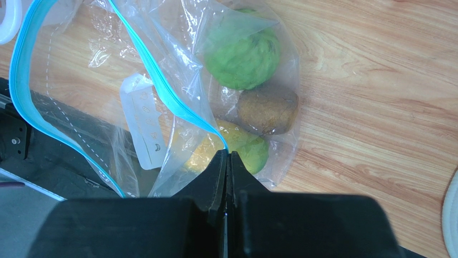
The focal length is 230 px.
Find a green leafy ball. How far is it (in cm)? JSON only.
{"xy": [242, 63], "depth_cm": 25.9}
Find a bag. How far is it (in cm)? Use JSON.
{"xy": [212, 48], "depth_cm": 27.1}
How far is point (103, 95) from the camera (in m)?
0.323
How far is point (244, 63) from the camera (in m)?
0.259
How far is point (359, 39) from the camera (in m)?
0.241
